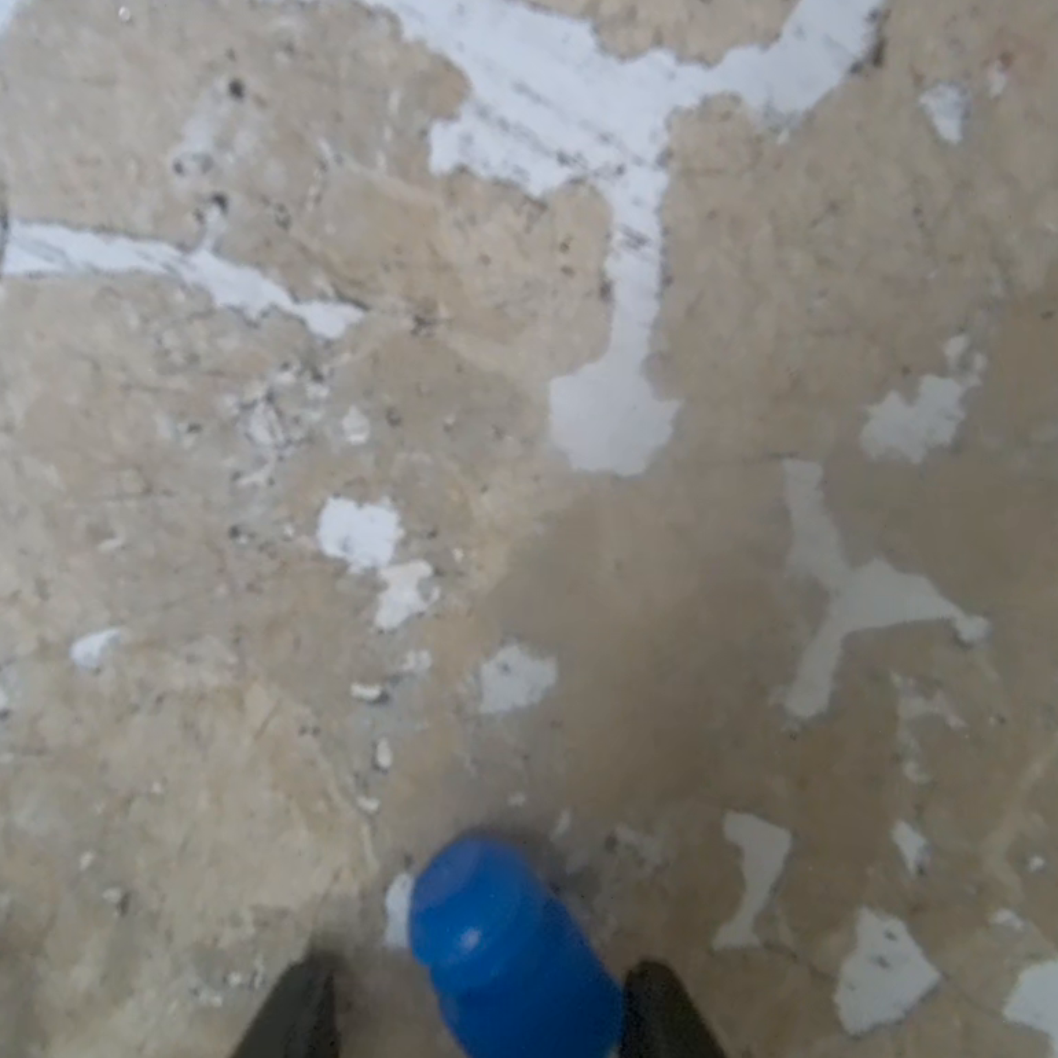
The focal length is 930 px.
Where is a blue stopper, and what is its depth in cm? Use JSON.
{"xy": [528, 992], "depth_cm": 8.6}
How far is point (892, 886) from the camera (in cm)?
11.0
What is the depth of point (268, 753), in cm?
9.2
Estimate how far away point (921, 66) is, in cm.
9.3
